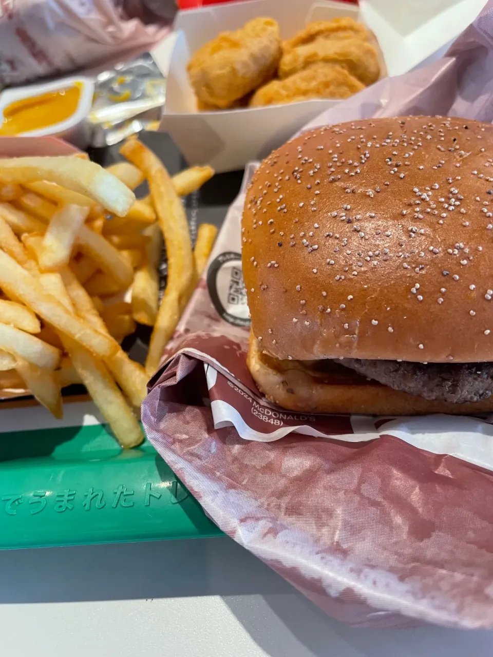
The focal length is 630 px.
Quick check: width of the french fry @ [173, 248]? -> Best guess: 8 mm.
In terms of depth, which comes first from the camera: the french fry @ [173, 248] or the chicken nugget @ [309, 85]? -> Looks like the french fry.
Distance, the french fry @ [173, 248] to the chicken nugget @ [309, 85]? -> It's about 95 mm.
